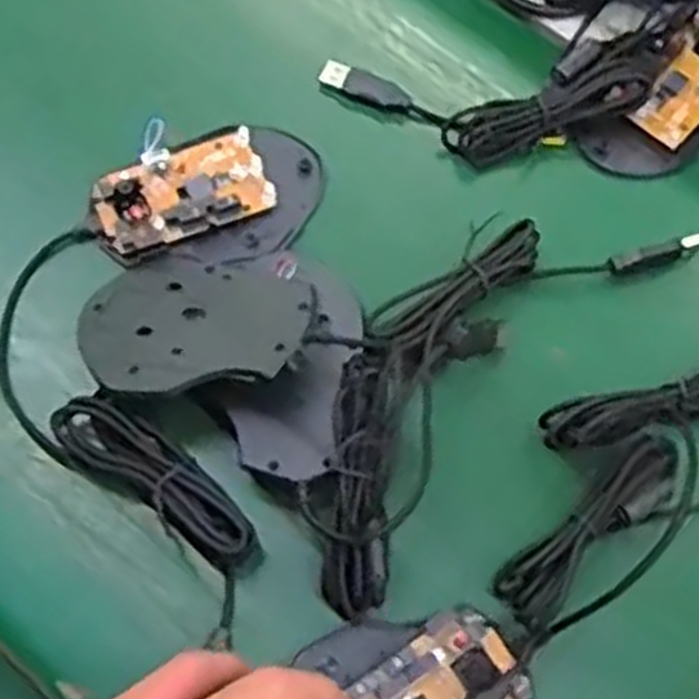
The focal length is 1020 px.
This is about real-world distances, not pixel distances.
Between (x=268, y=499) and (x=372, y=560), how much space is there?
0.059 metres

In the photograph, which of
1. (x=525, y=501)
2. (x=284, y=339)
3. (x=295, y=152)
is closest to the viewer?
(x=284, y=339)

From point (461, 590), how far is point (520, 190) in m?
0.202

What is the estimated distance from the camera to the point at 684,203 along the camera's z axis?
505 mm

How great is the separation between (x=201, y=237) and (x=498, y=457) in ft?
0.555

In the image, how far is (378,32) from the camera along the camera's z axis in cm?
54.4

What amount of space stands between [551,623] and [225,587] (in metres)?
0.131

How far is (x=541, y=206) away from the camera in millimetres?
508

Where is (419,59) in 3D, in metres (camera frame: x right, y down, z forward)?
(0.037, -0.153, 0.538)

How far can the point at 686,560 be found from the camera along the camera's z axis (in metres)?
0.441

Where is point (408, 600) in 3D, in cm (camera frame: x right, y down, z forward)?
(2.4, 10.3, 42.2)

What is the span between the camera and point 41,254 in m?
0.475

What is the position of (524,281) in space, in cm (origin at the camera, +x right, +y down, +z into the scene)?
(8.1, -3.2, 47.8)

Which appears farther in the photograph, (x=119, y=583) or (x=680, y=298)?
(x=680, y=298)

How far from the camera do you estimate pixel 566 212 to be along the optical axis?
1.664 ft

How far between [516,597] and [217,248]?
0.205 metres

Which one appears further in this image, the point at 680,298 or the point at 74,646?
the point at 680,298

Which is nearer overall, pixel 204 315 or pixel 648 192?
pixel 204 315

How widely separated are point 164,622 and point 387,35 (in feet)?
1.051

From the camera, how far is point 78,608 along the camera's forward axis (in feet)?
1.368

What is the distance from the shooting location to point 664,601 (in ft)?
1.445

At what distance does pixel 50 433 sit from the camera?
0.435m

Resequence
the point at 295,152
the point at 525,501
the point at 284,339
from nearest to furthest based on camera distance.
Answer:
the point at 284,339 → the point at 525,501 → the point at 295,152
